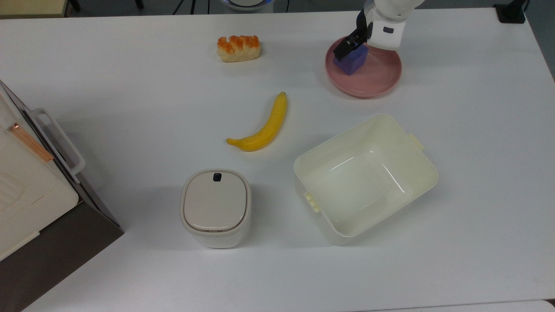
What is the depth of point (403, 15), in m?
0.748
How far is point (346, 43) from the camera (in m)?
0.863
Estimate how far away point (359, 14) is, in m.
0.839
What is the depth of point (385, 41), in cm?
77.1
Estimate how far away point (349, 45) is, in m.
0.862
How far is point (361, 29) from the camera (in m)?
0.843
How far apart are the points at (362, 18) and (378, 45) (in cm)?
9.0
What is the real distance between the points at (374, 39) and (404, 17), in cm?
7.0
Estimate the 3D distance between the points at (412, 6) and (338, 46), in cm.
20.4
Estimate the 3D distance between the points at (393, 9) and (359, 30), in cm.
11.9
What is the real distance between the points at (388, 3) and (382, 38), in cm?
6.8
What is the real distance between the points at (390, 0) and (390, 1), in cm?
0.4
